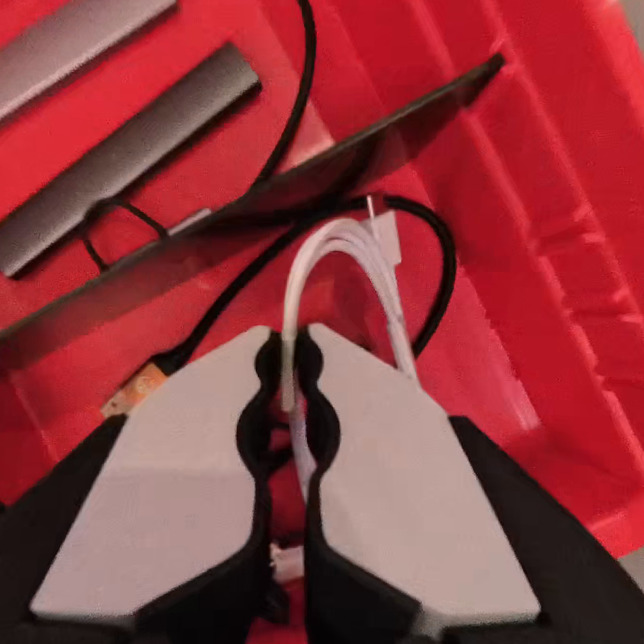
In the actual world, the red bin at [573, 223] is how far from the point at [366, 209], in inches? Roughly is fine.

About 3 in.

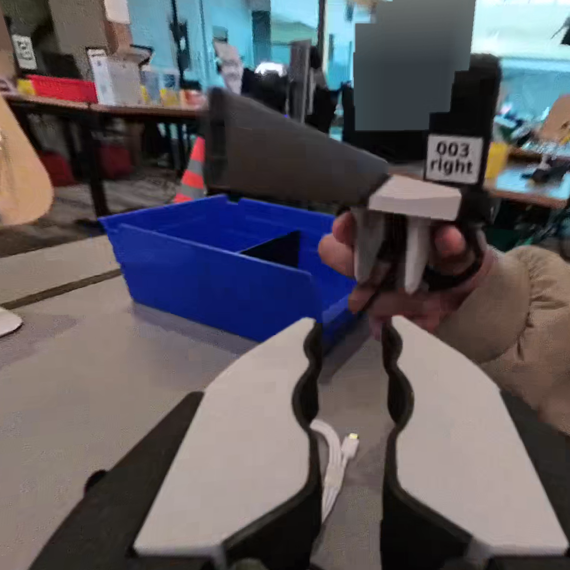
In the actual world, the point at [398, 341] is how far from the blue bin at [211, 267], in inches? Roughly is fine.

About 14 in.

